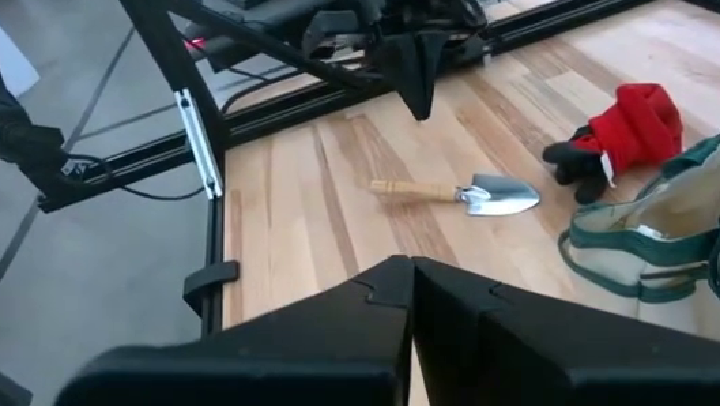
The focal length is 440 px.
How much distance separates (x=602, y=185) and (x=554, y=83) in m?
0.229

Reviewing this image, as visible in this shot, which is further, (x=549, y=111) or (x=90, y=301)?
(x=90, y=301)

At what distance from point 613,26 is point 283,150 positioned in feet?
1.697

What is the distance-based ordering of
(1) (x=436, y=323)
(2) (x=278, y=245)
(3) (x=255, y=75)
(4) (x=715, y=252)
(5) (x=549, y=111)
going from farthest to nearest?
(3) (x=255, y=75) → (5) (x=549, y=111) → (2) (x=278, y=245) → (4) (x=715, y=252) → (1) (x=436, y=323)

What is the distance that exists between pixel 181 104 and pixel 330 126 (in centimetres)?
20.3

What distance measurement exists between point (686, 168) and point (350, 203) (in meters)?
0.328

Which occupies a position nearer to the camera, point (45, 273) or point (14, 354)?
point (14, 354)

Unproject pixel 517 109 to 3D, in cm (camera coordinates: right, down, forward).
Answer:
(20.0, -11.8, 55.6)

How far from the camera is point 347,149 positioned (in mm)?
588

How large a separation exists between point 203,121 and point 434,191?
0.350m

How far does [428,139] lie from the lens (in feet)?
1.831

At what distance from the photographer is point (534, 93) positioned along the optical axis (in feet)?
1.885

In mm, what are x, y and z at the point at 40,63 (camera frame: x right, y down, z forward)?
(-3135, -1369, 4379)

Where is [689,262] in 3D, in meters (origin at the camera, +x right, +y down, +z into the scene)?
(0.162, 0.029, 0.214)

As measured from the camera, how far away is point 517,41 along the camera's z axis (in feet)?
2.185

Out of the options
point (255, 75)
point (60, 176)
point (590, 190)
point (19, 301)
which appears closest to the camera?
point (590, 190)

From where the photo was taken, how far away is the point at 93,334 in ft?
5.688

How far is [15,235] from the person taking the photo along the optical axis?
2420 mm

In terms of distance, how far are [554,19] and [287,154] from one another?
460 mm

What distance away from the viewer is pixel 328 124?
0.647m

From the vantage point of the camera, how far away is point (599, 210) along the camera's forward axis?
240mm

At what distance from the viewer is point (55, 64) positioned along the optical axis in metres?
4.260

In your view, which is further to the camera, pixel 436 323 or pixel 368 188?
pixel 368 188
